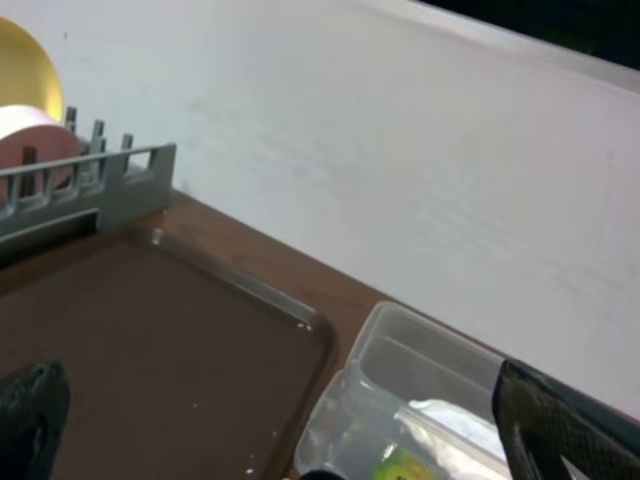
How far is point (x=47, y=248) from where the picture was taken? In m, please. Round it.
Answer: That's 0.43 meters.
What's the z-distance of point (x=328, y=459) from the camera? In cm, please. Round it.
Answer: About 34 centimeters from the camera.
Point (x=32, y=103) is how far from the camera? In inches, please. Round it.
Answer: Depth: 20 inches.
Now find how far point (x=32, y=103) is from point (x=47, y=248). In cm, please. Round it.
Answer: ~20 centimeters
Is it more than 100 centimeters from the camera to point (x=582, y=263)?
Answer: No.
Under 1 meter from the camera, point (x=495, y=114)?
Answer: Yes.
